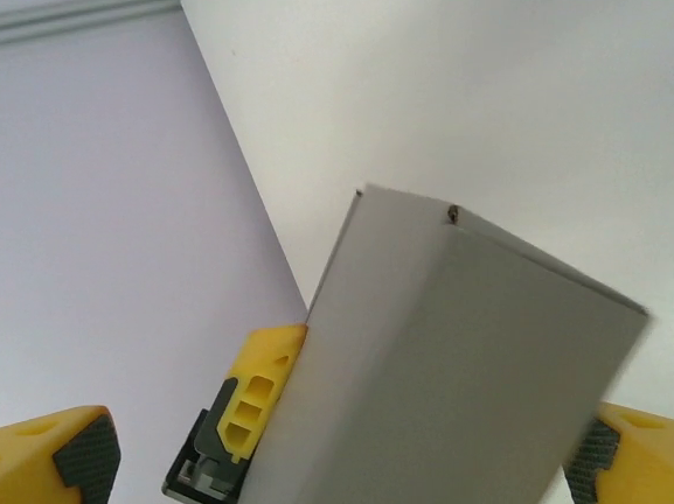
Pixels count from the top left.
Of the spot at pixel column 478, row 278 and the spot at pixel column 71, row 189, the more distant from the viewpoint is the spot at pixel column 71, row 189.
Of the two, the spot at pixel column 495, row 379 and the spot at pixel column 206, row 201, the one nearest the camera is the spot at pixel column 495, row 379.
From the viewpoint of this photo, the spot at pixel column 109, row 461 is 9.1 centimetres away.
The distance between the lens and the spot at pixel column 492, row 193 is 30.1 centimetres.
From the look of it, the spot at pixel column 588, row 155 is 23.1 centimetres from the camera.
